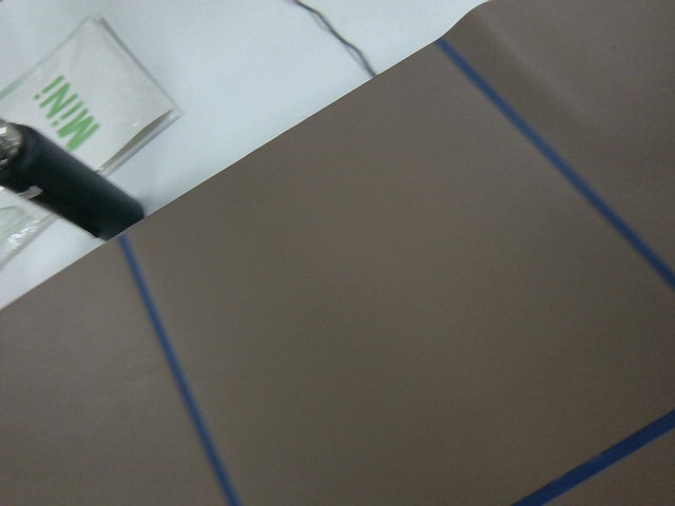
Pick the nearer of the spot at pixel 145,303 and the spot at pixel 499,306.
=> the spot at pixel 499,306
Which lies at a shorter distance from the camera: the spot at pixel 61,109 or the spot at pixel 620,222?
=> the spot at pixel 620,222
Give the depth of the spot at pixel 352,422 relative to the camera. Report lengths in centimeters. A rough figure will do.
=> 41 centimetres
Range to the spot at pixel 476,198 (centimeters)? A rough figure will do.
=> 44 centimetres
Depth estimate for the spot at pixel 253,384, please. Report lengths in centimeters. A rough figure will do.
=> 44 centimetres
